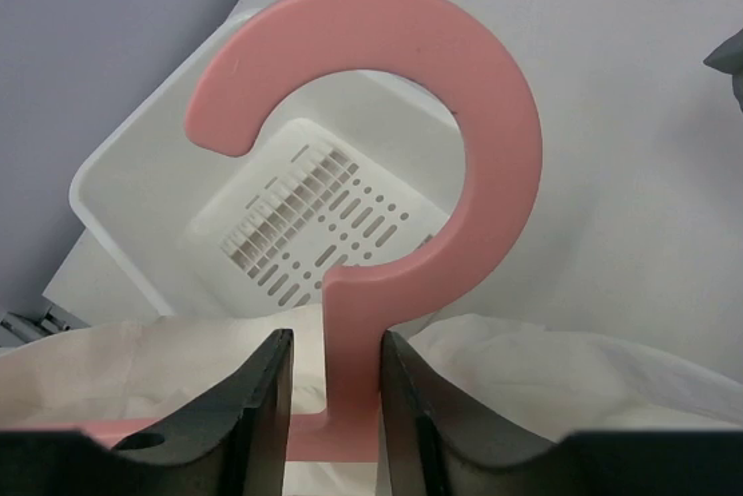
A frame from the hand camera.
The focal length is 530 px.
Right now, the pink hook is 8 centimeters from the gripper tips.
